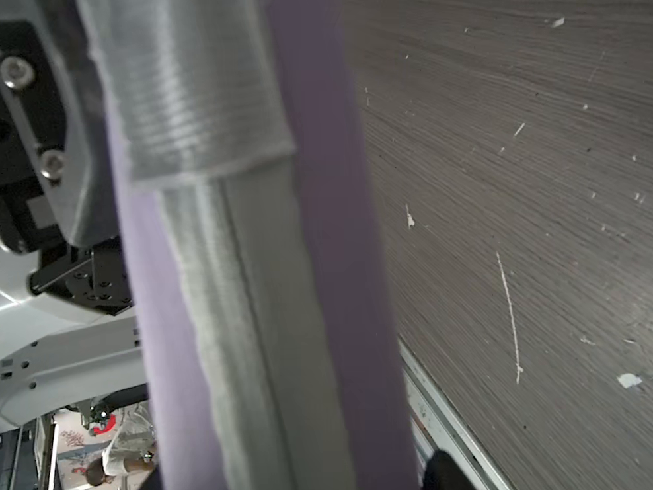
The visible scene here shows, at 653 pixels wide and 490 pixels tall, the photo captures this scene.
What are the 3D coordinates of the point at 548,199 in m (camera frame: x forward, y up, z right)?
(0.258, 0.025, 0.129)

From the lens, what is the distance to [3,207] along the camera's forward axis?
12.8 cm

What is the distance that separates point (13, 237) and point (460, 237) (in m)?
0.279

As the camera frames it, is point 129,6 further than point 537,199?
No

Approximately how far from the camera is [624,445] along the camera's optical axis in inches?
9.33

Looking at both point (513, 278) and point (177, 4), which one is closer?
point (177, 4)

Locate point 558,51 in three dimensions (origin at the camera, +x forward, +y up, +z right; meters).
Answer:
(0.240, 0.100, 0.128)

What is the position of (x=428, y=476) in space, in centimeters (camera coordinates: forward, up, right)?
(8.6, -4.0, 1.9)

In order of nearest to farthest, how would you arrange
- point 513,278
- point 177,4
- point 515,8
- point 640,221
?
point 177,4
point 640,221
point 515,8
point 513,278

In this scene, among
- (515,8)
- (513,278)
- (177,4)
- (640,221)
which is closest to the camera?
(177,4)

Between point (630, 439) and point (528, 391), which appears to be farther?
point (528, 391)

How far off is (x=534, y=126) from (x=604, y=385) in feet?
0.455

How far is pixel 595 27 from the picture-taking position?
0.720 feet

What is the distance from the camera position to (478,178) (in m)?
0.309

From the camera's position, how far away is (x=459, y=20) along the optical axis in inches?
12.05

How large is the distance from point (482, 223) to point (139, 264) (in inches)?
11.21

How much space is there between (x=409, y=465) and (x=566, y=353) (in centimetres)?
23.0

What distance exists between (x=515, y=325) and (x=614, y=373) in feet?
0.216

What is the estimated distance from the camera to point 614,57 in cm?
21.3

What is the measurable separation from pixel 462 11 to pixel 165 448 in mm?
318

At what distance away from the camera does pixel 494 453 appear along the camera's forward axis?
32.8 cm

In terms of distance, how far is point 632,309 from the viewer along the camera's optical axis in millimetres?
224

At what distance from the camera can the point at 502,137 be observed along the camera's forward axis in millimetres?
285
